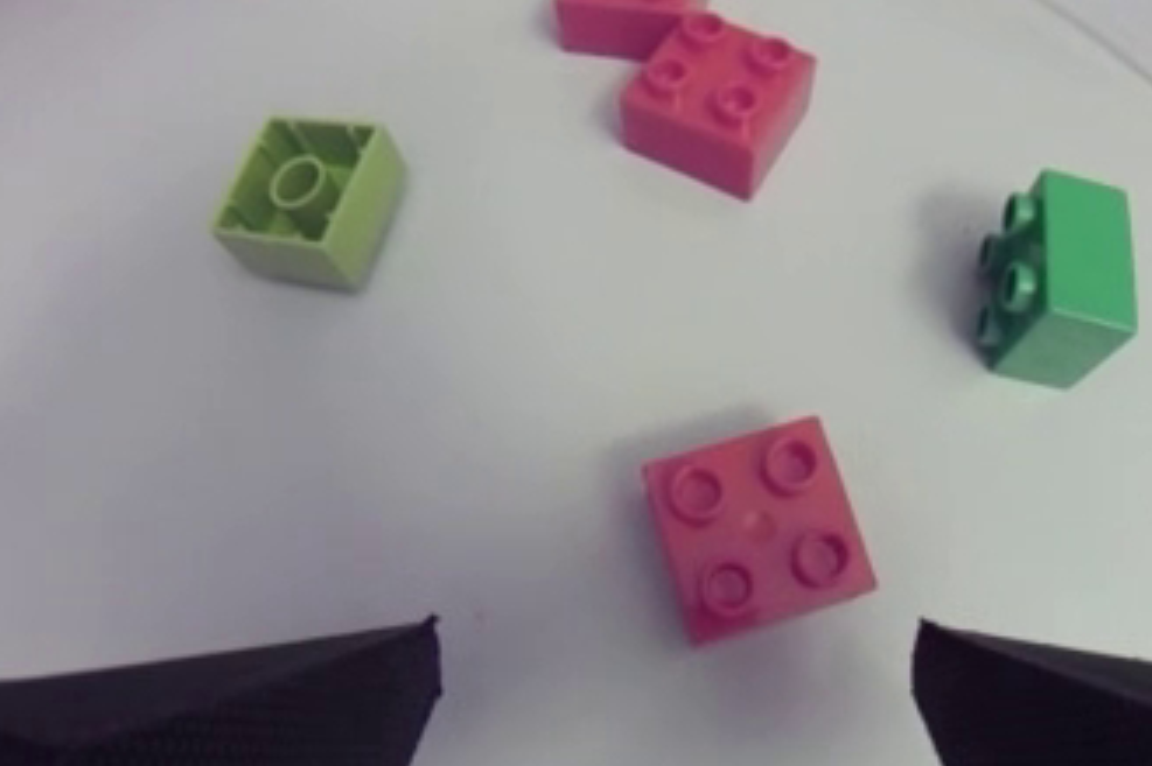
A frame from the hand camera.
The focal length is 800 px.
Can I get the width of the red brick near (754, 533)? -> 32mm.
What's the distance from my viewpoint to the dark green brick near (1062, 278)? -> 128mm.
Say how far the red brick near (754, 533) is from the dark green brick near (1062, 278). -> 71mm.
